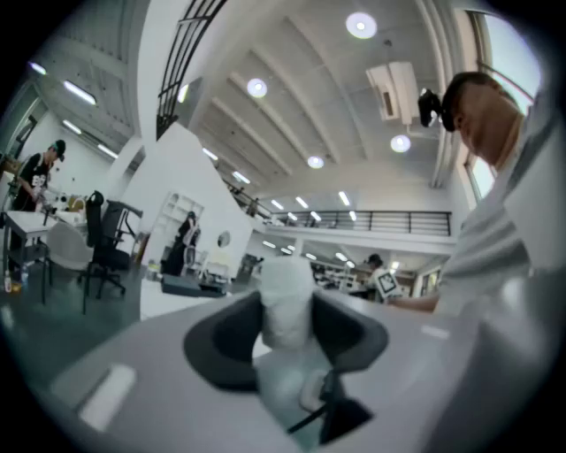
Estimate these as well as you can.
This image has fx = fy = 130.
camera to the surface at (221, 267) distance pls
152.2in
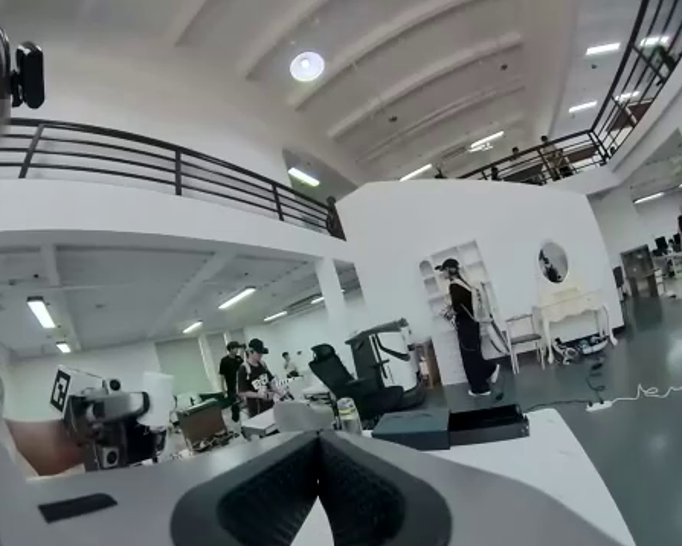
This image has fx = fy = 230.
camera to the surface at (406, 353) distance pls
105.8in
